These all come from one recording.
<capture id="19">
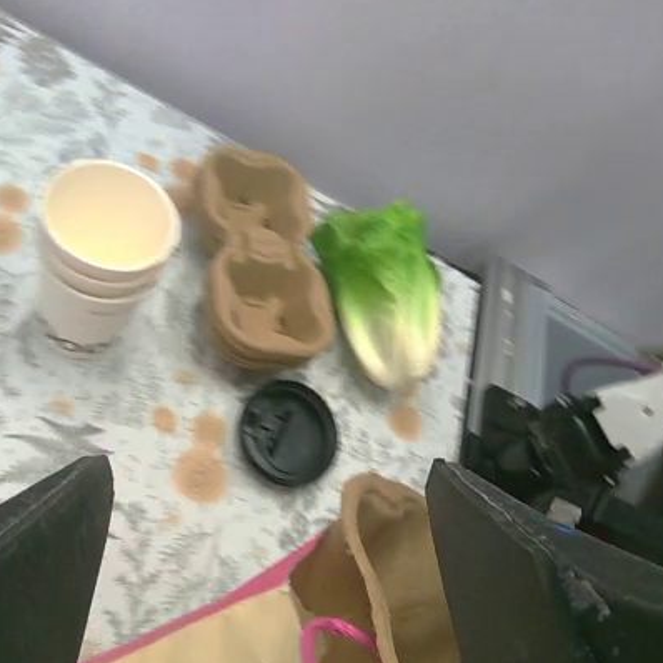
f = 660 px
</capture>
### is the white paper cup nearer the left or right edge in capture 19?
left

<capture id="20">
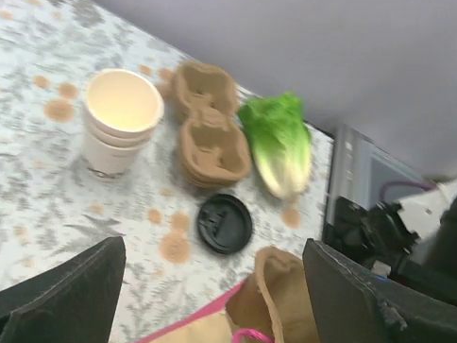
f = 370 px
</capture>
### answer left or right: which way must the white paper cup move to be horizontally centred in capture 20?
right

